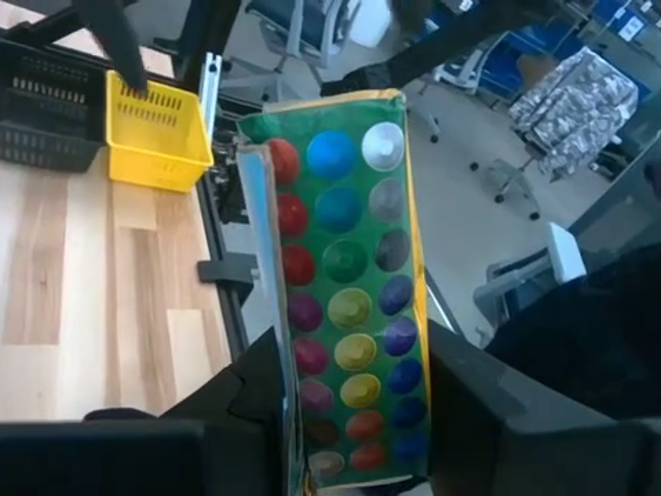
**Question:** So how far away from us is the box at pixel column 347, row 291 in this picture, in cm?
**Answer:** roughly 7.4 cm

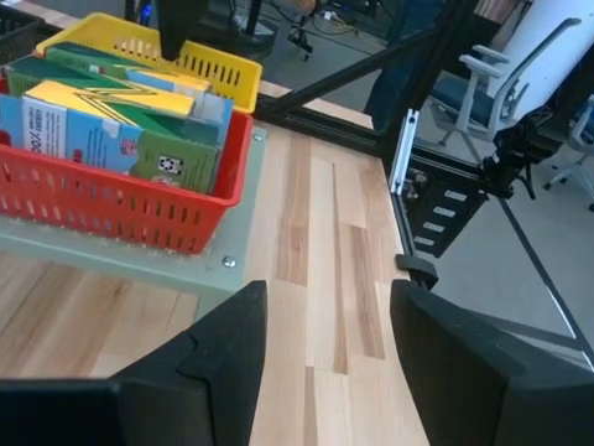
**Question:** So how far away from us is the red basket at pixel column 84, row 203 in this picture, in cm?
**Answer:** roughly 22.3 cm

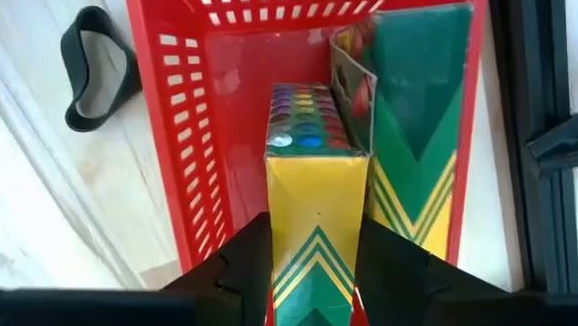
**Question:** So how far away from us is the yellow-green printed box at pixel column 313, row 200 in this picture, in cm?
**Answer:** roughly 8.4 cm

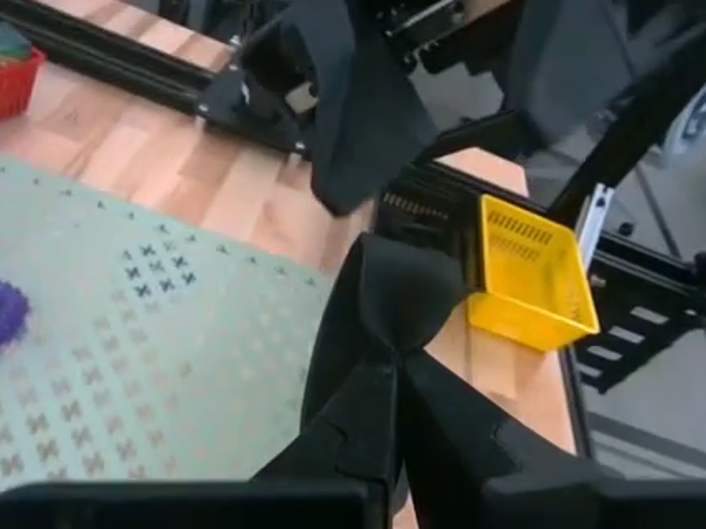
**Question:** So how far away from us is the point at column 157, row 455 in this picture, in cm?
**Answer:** roughly 19.2 cm

